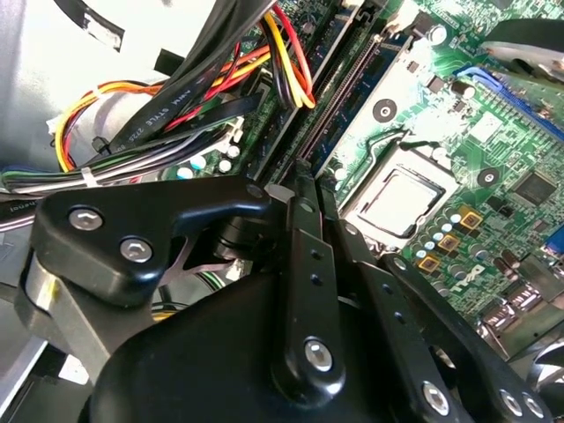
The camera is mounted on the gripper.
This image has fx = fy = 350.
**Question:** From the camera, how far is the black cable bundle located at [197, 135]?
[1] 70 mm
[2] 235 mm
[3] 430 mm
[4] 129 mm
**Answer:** [4] 129 mm

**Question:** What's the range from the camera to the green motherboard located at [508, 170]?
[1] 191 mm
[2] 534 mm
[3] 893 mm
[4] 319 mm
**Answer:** [1] 191 mm

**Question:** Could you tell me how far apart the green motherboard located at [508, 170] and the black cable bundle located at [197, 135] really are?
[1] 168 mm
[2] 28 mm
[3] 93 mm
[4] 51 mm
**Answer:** [1] 168 mm

